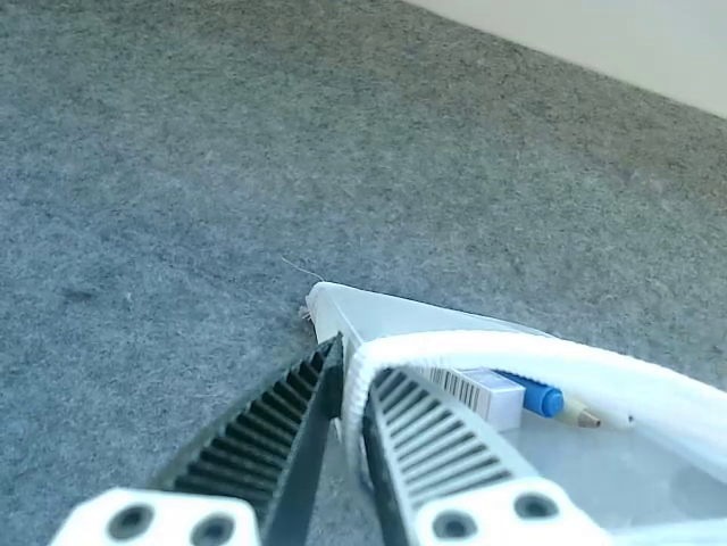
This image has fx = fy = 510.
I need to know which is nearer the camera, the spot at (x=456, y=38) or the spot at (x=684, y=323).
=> the spot at (x=684, y=323)
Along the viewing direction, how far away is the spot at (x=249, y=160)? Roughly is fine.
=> 15 in
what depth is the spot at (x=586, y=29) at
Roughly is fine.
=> 16 in
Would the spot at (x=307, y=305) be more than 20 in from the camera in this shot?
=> no
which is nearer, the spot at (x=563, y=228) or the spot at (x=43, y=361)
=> the spot at (x=43, y=361)
